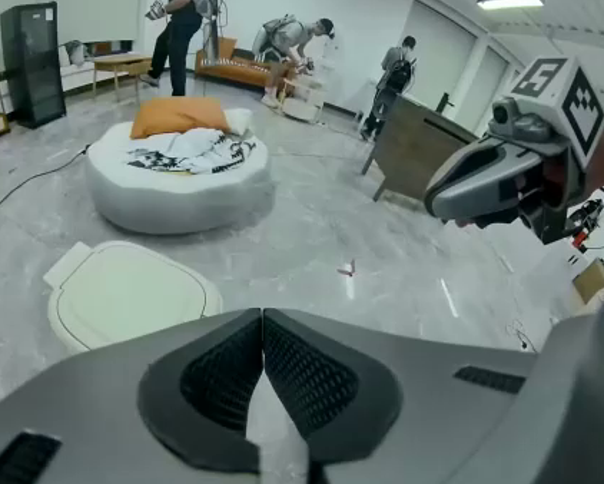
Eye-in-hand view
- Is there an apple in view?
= No
- From the camera's point of view, is the orange pillow or point (x=222, y=50) farther away?
= point (x=222, y=50)
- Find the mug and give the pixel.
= Not in view
